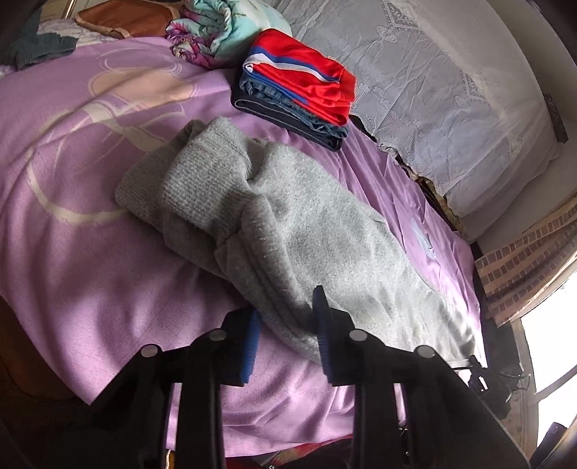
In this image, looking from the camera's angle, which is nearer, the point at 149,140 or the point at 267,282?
the point at 267,282

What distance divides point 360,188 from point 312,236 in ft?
1.084

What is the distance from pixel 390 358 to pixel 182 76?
1.366ft

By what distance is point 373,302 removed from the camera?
202 millimetres

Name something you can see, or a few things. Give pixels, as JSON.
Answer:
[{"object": "lace-covered bolster", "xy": [437, 88]}, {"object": "purple bedspread", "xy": [88, 253]}, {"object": "rolled floral blanket", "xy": [216, 25]}]

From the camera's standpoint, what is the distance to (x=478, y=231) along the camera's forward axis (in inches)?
37.90

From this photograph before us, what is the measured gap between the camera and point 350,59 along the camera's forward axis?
2.233ft

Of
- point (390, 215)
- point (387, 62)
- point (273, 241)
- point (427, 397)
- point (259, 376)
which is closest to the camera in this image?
point (427, 397)

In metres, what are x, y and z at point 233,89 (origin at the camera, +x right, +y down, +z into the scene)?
(-0.097, -0.256, 0.332)

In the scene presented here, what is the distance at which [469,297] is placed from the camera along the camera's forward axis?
714 mm

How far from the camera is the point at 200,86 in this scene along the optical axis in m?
0.259

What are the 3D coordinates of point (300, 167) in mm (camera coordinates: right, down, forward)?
(9, -52, 172)

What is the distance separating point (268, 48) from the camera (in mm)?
318

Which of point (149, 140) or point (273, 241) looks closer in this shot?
point (273, 241)

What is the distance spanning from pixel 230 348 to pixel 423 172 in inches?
42.50

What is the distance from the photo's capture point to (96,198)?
0.106 meters

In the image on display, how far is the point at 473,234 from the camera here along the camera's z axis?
0.980 m

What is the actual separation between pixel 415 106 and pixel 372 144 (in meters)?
0.289
